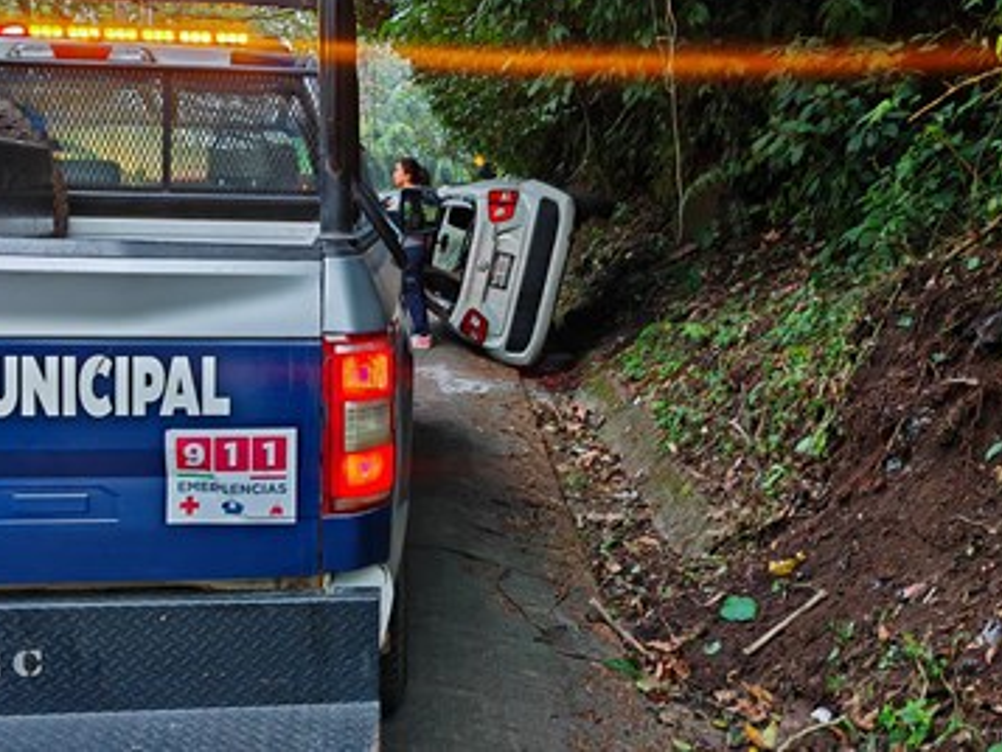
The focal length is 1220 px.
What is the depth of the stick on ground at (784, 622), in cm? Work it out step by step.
Endpoints: (744, 655), (827, 589)
Actual span ≈ 35.5 cm
Span in the image = √((827 − 744)² + (655 − 589)²) = 106 px
Depth = focal length × actual span / span in the image = 1220 × 35.5 / 106 = 408.6 cm
